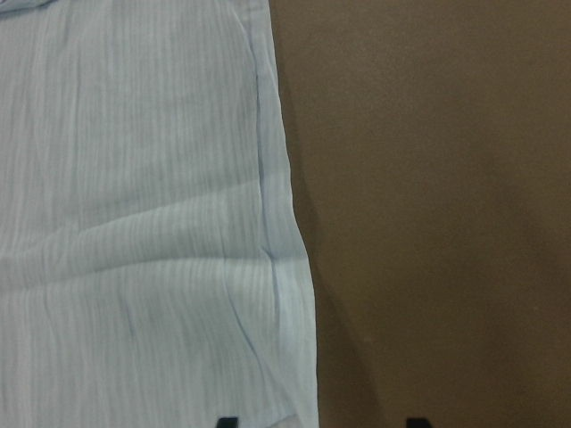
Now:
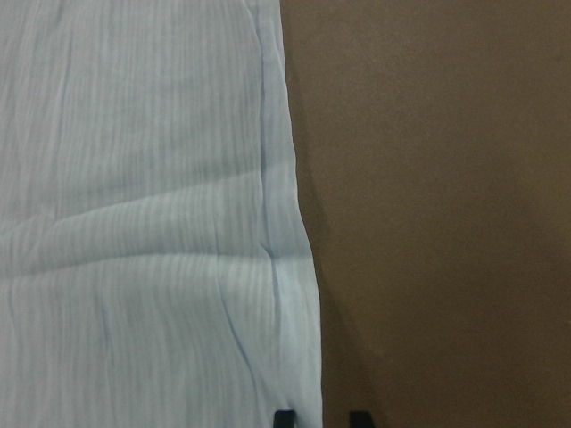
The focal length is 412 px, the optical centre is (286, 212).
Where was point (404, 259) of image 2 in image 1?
[389, 257]
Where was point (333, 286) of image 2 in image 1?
[326, 283]
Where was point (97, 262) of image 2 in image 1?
[119, 268]
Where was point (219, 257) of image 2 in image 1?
[225, 260]
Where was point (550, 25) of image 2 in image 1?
[525, 29]
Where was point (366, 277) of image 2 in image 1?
[355, 274]
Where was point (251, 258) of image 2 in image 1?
[253, 260]
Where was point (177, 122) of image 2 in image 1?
[182, 137]
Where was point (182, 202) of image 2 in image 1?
[190, 212]
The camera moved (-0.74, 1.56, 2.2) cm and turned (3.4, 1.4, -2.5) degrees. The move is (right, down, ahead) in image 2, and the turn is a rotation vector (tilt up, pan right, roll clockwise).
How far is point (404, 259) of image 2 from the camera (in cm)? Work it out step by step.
Match in image 1: (389, 257)
Lens distortion: small
With the camera's turn undone = (389, 257) rotated by (-3.4, -1.4, 2.5) degrees = (377, 286)
Shift in x = 377 - 404 = -27 px
Pixels from centre = 377 - 286 = 91 px
Depth = (focal length * move right - pixels from centre * move ahead) / shift = (412 * (-0.74) - 91 * 2.2) / (-27) = (-304.88 - 200.2) / (-27) = -505.08 / (-27) = 18.7 cm
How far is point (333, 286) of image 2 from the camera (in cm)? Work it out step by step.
Match in image 1: (326, 283)
Lens distortion: small
With the camera's turn undone = (326, 283) rotated by (-3.4, -1.4, 2.5) degrees = (313, 310)
Shift in y = 310 - 286 = 24 px
Pixels from centre = 310 - 212 = 98 px
Depth = (focal length * move down - pixels from centre * move ahead) / shift = (412 * 1.56 - 98 * 2.2) / 24 = (642.72 - 215.6) / 24 = 427.12 / 24 = 17.8 cm
